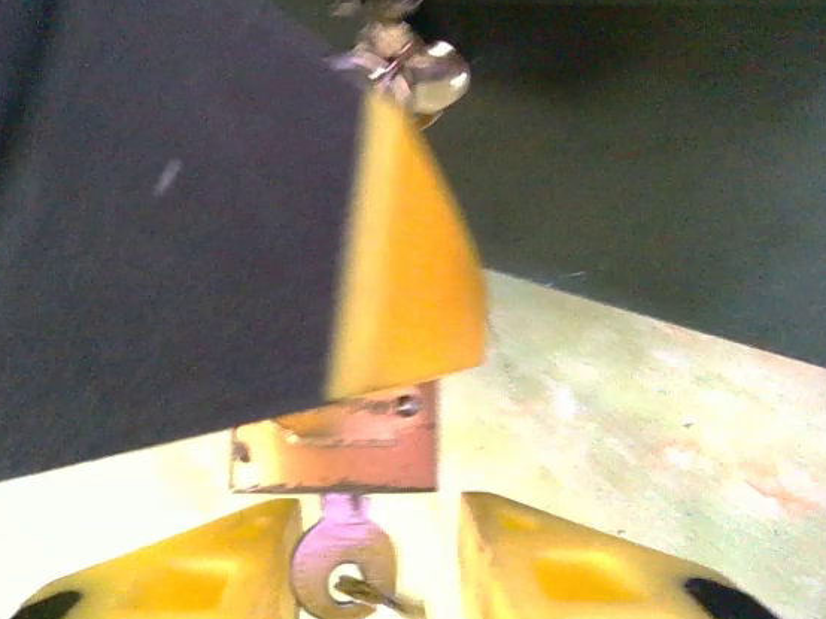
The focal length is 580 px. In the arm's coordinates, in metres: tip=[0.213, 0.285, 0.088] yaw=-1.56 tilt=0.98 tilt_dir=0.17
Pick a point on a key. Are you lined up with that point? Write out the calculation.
Key: at (336, 576)
Spot straight below the gripper: (380, 523)
Gap right in the picture ≈ -0.004 m
Gap up in the picture ≈ -0.008 m
Picture right, in the arm's axes = (cos(yaw), sin(yaw)) = (cos(-1.56), sin(-1.56)) = (0.011, -1.000)
Picture up, in the arm's axes = (-sin(yaw), cos(yaw)) = (1.000, 0.011)
Move = gap right · picture right + gap up · picture up = -0.004 · (0.011, -1.000) + (-0.008) · (1.000, 0.011) = (-0.008, 0.004) m
New position = tip + move = (0.213, 0.285) + (-0.008, 0.004) = (0.205, 0.289) m
Distance to move = √((-0.008)² + 0.004²) = 0.009 m
Lined up (within 0.02 m)? 0.009 < 0.02, so yes
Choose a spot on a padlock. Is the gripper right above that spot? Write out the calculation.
Padlock: at (336, 452)
Spot straight below the gripper: (380, 523)
Gap right in the picture ≈ -0.002 m
Gap up in the picture ≈ 0.007 m
Picture right, in the arm's axes = (cos(yaw), sin(yaw)) = (cos(-1.56), sin(-1.56)) = (0.011, -1.000)
Picture up, in the arm's axes = (-sin(yaw), cos(yaw)) = (1.000, 0.011)
Move = gap right · picture right + gap up · picture up = -0.002 · (0.011, -1.000) + 0.007 · (1.000, 0.011) = (0.007, 0.002) m
New position = tip + move = (0.213, 0.285) + (0.007, 0.002) = (0.220, 0.287) m
Distance to move = √(0.007² + 0.002²) = 0.007 m
Lined up (within 0.02 m)? 0.007 < 0.02, so yes
